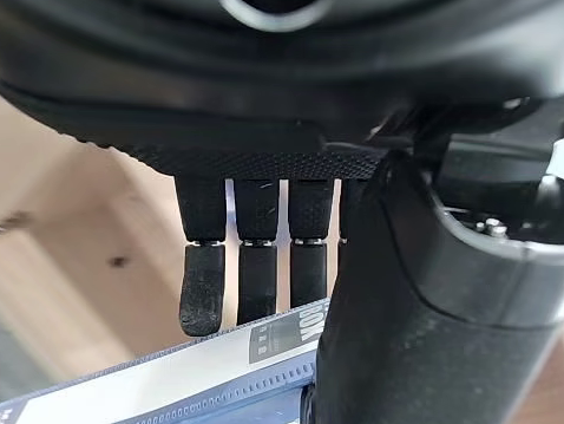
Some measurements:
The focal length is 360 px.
Prompt: Give the depth of pixel column 237, row 193 relative to the camera. Use a full sentence.
Response: The estimated depth of pixel column 237, row 193 from the camera is 5.5 in.

Prompt: Estimate the camera's range to pixel column 103, row 112. Use a full sentence.
Response: From the lens, pixel column 103, row 112 is about 2.5 in away.

Prompt: What's the depth to pixel column 543, row 338? Use a full sentence.
Response: The distance from the camera to pixel column 543, row 338 comes out to 2.3 in.

Prompt: Depth reading at pixel column 431, row 220? Use a full sentence.
Response: The estimated depth of pixel column 431, row 220 from the camera is 2.1 in.

Prompt: From this vantage point, how far off is pixel column 360, row 331? Use a full sentence.
Response: In camera coordinates, pixel column 360, row 331 has a depth of 2.7 in.

Prompt: i need the depth for pixel column 394, row 346
Use a full sentence.
Response: The estimated depth of pixel column 394, row 346 from the camera is 2.5 in.

Prompt: pixel column 512, row 187 further than 1 in from cam
Response: Yes

